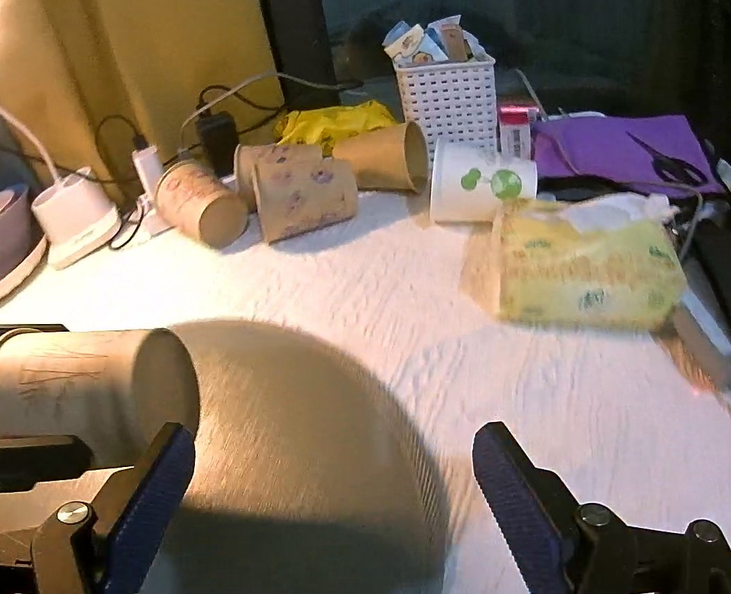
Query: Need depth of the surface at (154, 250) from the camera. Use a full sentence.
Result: The surface at (154, 250) is at a depth of 39.8 centimetres.
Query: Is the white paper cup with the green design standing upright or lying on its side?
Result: Lying on its side
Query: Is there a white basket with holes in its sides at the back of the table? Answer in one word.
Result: Yes
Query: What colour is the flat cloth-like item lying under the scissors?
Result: The item under the scissors is purple.
